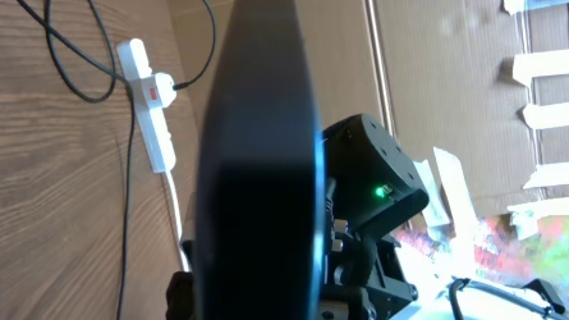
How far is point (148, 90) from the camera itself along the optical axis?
1.933ft

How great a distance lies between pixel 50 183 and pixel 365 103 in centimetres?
73.2

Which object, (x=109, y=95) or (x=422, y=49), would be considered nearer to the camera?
(x=109, y=95)

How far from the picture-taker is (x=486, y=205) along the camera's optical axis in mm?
1012

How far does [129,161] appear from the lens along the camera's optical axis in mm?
550

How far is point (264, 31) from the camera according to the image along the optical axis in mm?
74

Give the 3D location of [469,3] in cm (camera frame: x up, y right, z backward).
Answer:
(33.0, 38.6, -91.2)

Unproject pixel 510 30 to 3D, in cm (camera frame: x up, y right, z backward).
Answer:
(27.4, 47.2, -92.3)

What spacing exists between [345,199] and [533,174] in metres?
0.897

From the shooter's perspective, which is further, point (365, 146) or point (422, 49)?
point (422, 49)

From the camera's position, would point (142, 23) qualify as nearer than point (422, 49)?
Yes

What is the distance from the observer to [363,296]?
0.215m

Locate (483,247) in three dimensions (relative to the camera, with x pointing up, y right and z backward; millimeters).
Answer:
(-207, 467, -1035)

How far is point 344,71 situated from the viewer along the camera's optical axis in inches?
37.22

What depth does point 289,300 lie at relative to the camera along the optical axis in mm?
54

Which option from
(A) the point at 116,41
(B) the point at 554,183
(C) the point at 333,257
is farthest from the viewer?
(B) the point at 554,183

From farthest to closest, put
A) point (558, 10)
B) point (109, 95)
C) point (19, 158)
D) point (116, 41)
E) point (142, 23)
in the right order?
point (558, 10) → point (142, 23) → point (116, 41) → point (109, 95) → point (19, 158)

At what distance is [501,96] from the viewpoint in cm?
95.6

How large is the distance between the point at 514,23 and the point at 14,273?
99.9 cm

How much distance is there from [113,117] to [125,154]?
5.3cm

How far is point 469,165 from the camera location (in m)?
0.993

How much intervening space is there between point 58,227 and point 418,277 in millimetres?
315

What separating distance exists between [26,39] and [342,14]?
69.2 cm
